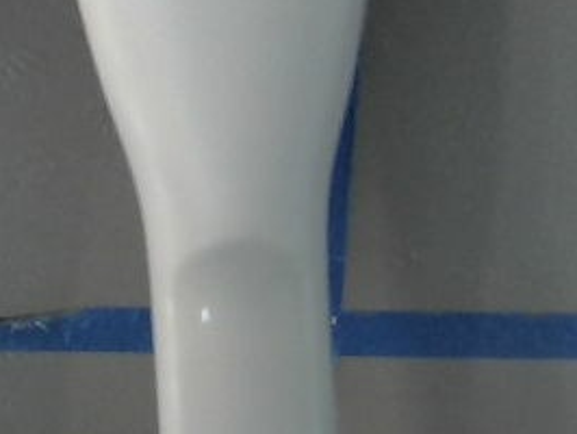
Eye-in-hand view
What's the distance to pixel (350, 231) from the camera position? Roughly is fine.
about 19 cm
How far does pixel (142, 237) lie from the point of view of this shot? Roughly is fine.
about 19 cm
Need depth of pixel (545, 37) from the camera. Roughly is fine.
about 18 cm
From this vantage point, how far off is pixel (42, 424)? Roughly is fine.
about 20 cm
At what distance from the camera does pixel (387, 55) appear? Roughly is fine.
about 18 cm
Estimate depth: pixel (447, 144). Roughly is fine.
about 19 cm
